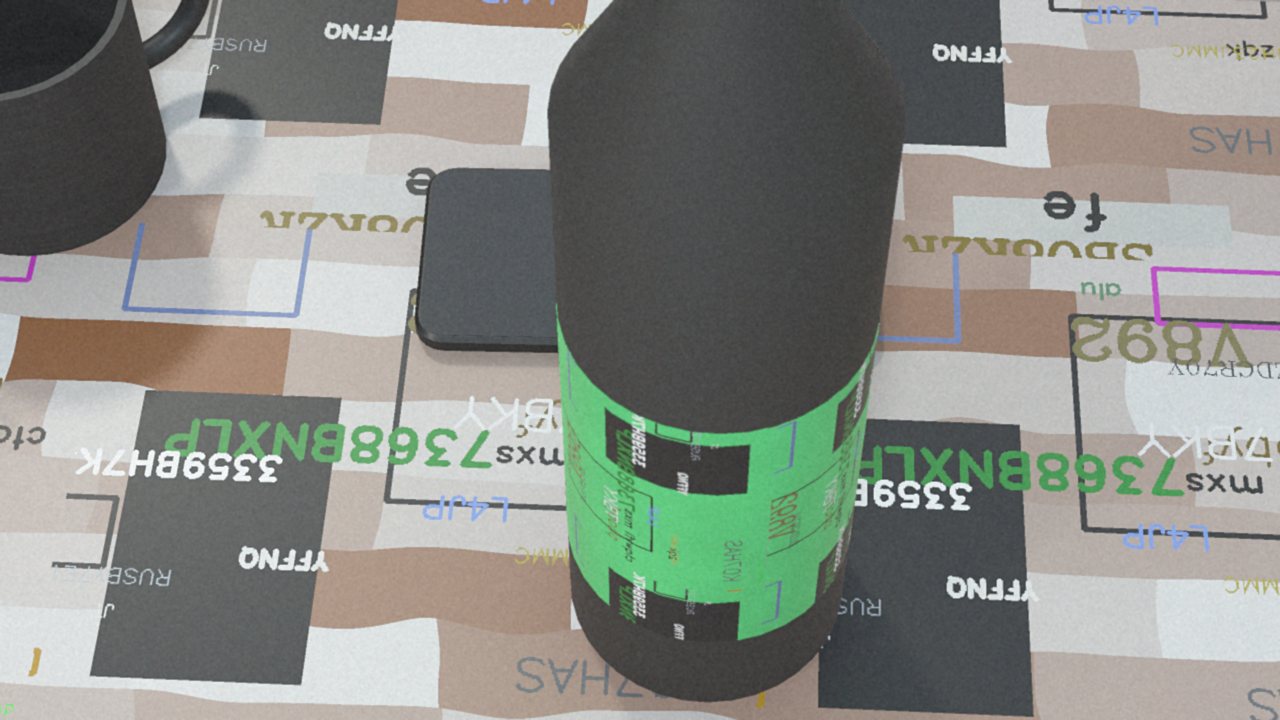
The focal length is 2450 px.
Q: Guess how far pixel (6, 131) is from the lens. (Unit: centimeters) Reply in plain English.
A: 81.1 cm, roughly.
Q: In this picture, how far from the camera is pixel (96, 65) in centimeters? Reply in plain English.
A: I'd estimate 81.2 cm.
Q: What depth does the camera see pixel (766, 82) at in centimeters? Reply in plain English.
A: Looks like 55.6 cm.
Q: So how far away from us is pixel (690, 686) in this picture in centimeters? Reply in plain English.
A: Roughly 75.9 cm from the viewpoint.
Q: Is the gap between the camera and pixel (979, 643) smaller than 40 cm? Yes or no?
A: no
